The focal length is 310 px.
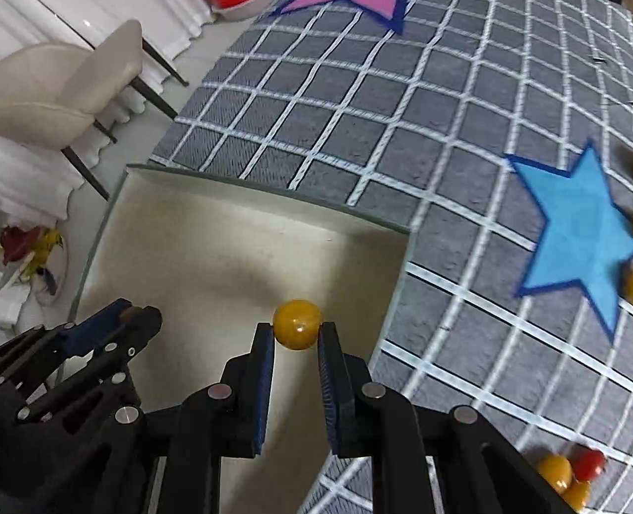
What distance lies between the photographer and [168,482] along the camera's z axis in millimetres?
42

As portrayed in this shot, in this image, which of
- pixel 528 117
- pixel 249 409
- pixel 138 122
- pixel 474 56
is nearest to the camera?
pixel 249 409

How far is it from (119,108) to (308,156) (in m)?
1.448

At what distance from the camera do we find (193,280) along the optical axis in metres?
0.191

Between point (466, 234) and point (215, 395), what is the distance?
147 mm

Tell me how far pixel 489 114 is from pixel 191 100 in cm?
25.4

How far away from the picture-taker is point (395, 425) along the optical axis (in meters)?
0.062

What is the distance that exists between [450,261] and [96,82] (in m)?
0.994

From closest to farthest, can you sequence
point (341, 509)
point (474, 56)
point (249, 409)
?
point (249, 409) < point (341, 509) < point (474, 56)

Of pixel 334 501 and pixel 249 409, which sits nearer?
pixel 249 409

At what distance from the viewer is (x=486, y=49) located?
179mm

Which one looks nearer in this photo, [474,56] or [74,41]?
[474,56]

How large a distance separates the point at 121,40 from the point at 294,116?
997 millimetres

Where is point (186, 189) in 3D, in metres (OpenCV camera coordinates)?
(-0.094, -0.050, 0.205)

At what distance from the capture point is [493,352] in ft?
0.452

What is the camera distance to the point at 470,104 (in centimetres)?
17.4

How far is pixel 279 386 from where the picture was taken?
160 mm

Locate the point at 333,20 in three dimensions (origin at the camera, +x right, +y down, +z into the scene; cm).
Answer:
(2.1, -22.4, 22.8)

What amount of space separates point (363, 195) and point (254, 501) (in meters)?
0.203

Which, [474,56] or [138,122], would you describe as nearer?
[474,56]

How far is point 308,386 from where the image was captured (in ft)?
0.512

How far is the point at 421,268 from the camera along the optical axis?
160mm

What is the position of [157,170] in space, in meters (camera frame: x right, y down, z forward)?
(-0.108, -0.060, 0.185)
